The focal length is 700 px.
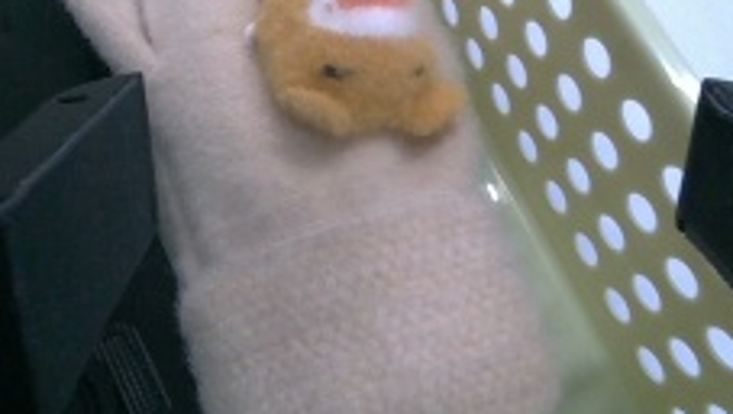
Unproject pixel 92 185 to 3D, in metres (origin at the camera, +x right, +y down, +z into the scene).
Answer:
(-0.034, -0.003, 0.088)

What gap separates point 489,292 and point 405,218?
0.076 feet

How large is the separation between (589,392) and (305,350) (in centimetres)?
8.3

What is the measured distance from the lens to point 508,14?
16.3 cm

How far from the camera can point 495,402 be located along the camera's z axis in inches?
5.65

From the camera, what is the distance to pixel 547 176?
6.96 inches

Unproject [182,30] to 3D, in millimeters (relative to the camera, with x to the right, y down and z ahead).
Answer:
(-42, -41, 159)

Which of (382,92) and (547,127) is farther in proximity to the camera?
(547,127)

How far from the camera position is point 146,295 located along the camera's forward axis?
0.536ft

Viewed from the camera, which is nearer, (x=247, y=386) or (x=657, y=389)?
(x=247, y=386)

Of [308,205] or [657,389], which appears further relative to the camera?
[657,389]

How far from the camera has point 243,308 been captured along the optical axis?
0.145m

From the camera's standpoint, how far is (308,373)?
0.462 ft

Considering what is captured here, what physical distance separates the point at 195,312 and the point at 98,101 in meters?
0.067

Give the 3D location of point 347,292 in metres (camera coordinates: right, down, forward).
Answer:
(-0.004, 0.017, 0.143)

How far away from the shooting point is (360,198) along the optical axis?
14.9cm

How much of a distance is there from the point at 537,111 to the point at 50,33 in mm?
124

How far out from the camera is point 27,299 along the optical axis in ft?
0.245

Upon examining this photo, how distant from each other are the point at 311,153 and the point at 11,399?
82 millimetres

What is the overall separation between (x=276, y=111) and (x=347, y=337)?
49 millimetres

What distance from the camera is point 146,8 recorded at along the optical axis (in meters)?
0.167
